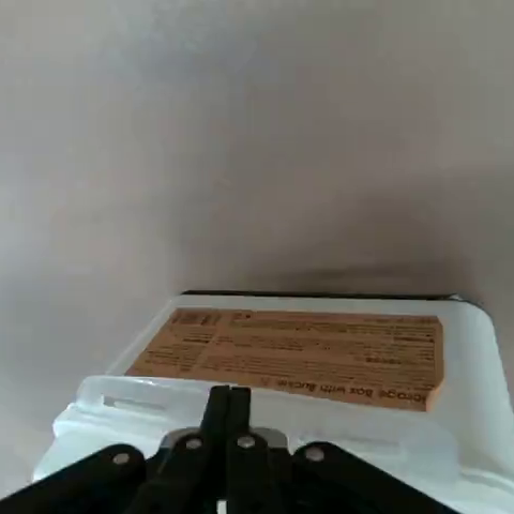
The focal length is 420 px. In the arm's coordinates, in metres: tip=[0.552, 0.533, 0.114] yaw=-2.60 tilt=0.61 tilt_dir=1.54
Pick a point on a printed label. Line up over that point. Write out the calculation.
Printed label: at (307, 353)
Spot straight below the gripper: (306, 254)
Error right in the image: about 0.017 m
Error up in the image: about -0.017 m
Image right, in the arm's axes = (cos(yaw), sin(yaw)) = (cos(-2.60), sin(-2.60)) = (-0.857, -0.516)
Image up, in the arm's axes = (-sin(yaw), cos(yaw)) = (0.516, -0.857)
Move = error right * image right + error up * image up = 0.017 * (-0.857, -0.516) + (-0.017) * (0.516, -0.857) = (-0.023, 0.006) m
Goal = tip + move = (0.552, 0.533) + (-0.023, 0.006) = (0.529, 0.539) m
Distance to move = sqrt((-0.023)^2 + 0.006^2) = 0.024 m
Lined up before moving (within 0.02 m)? 0.024 >= 0.02, so no
